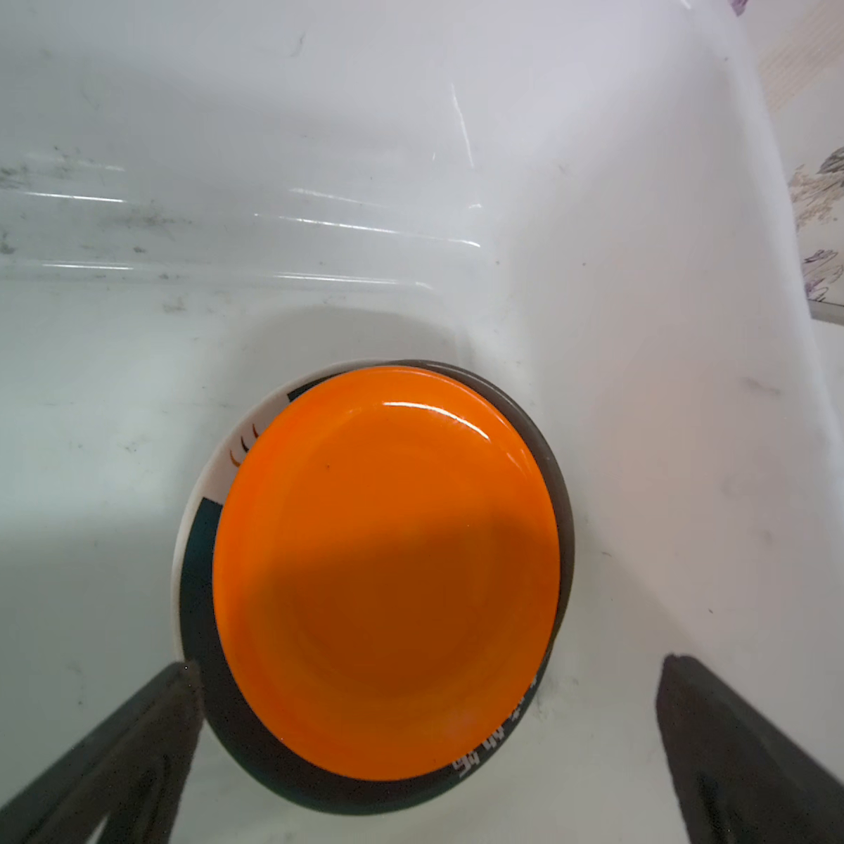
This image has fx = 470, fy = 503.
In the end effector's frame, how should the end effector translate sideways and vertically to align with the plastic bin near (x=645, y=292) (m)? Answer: right: 0.090 metres, then up: 0.041 metres
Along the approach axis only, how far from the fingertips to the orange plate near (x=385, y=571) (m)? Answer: 0.089 metres
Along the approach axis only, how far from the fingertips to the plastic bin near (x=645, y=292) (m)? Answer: 0.140 metres
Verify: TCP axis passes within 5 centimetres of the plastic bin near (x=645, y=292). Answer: no
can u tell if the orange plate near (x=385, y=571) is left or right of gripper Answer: left
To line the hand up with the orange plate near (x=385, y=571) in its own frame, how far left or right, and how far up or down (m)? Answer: left: 0.021 metres, then down: 0.057 metres
